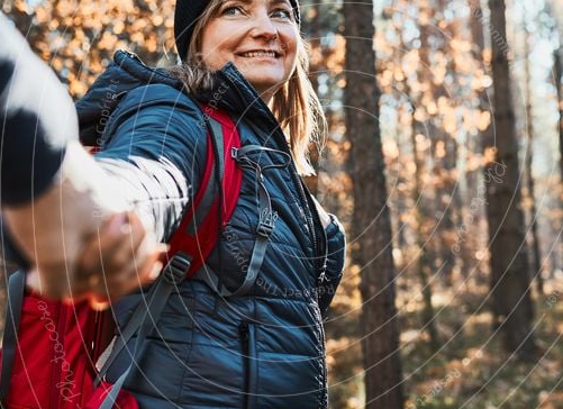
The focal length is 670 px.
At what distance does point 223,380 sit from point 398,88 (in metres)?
6.36

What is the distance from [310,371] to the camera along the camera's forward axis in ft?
5.79

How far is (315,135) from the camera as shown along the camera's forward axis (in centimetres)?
309

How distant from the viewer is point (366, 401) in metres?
5.21

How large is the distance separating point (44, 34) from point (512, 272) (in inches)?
289

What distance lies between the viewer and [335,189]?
23.8 ft

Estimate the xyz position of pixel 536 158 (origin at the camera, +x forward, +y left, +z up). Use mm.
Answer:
(45729, -17770, 3172)

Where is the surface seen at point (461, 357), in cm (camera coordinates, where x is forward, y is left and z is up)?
(1101, -300, -256)

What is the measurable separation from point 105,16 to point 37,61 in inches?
220

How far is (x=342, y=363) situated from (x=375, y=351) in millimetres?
3847

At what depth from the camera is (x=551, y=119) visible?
33542 mm

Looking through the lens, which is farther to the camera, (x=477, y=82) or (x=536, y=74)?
(x=536, y=74)

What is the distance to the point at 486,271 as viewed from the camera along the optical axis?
2437 centimetres

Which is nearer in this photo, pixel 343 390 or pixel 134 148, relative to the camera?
pixel 134 148

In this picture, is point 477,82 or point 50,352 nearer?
point 50,352

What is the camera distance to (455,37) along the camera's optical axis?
10.3m

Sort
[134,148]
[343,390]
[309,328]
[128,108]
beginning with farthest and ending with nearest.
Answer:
[343,390] > [309,328] > [128,108] > [134,148]

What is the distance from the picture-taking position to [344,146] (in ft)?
22.1

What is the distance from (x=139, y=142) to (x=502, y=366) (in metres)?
8.75

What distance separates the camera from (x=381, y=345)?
17.2ft

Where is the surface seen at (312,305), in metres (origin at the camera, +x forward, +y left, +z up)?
(1.83, -0.09, -0.27)

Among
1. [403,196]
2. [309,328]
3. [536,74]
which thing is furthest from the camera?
[536,74]

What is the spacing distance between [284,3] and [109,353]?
119 centimetres
